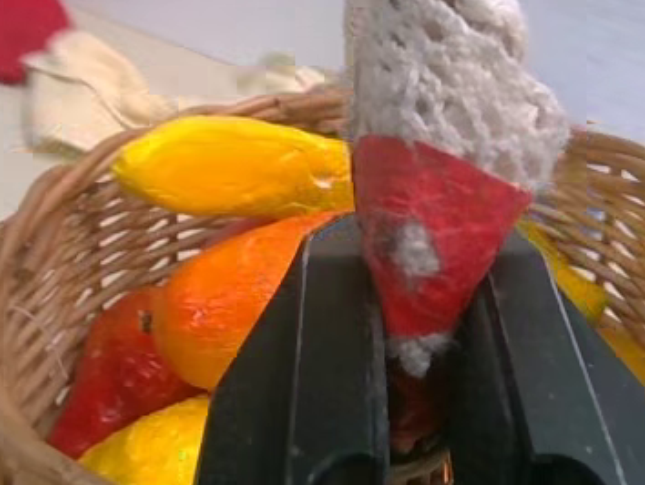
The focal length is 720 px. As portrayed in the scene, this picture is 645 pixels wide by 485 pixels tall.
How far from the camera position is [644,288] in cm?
22.8

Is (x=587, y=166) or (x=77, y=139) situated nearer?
(x=587, y=166)

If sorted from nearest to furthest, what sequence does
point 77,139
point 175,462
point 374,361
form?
point 374,361
point 175,462
point 77,139

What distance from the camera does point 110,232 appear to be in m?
0.234

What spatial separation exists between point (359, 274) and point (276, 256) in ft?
0.417

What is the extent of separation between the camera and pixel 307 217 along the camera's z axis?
217 millimetres

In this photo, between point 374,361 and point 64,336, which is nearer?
point 374,361

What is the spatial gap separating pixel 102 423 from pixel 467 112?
171mm

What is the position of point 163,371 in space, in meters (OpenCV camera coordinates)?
(-0.045, 0.037, 0.210)

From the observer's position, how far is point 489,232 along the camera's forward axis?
0.066 m

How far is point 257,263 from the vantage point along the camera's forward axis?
194 millimetres

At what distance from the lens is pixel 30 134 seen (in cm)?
52.8

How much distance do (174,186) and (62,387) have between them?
0.232ft

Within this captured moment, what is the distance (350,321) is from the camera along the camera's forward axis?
2.50 inches

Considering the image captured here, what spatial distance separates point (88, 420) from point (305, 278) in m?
0.159

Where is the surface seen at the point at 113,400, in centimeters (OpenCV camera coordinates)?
(-5.9, 4.5, 20.9)

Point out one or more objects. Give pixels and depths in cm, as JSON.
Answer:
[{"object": "handle", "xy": [423, 234], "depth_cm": 6.5}]

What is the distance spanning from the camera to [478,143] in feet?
0.209
